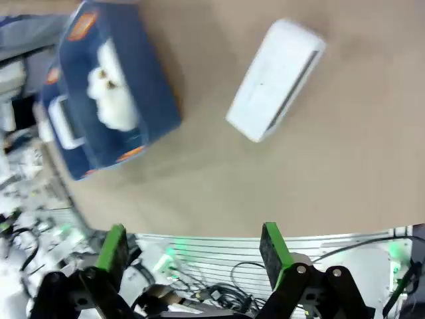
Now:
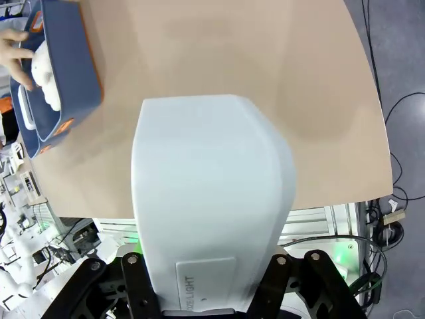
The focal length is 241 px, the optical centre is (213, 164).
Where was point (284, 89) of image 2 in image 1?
[396, 133]
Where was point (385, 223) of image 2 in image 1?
hidden
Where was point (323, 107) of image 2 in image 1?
[422, 150]
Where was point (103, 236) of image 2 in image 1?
[145, 242]
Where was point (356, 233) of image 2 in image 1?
[412, 234]
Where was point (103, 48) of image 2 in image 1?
[181, 65]
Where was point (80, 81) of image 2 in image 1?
[159, 104]
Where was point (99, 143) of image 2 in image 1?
[172, 166]
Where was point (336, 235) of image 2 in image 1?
[394, 236]
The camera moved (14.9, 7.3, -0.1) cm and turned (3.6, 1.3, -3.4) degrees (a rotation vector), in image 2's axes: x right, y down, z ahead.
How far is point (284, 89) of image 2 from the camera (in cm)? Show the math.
In image 1: (396, 133)
Lens distortion: too large to triangulate
Estimated depth ≈ 24.8 cm
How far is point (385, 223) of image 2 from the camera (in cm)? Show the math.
In image 1: hidden, so can't triangulate
Estimated depth ≈ 109.3 cm
